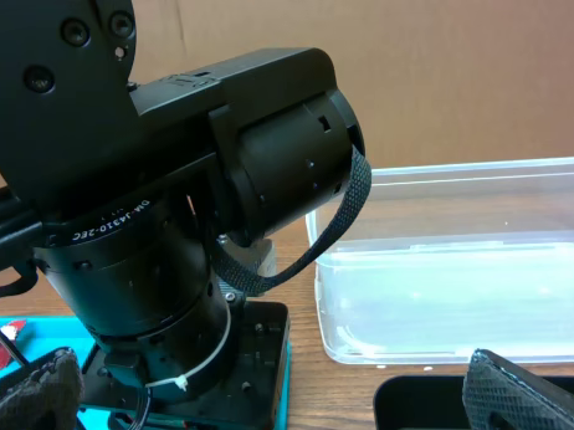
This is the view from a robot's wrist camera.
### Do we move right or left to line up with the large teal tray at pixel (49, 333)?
Left

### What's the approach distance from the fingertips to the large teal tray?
Roughly 243 mm

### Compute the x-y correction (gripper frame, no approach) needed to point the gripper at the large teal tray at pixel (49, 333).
Left by 222 mm and down by 195 mm

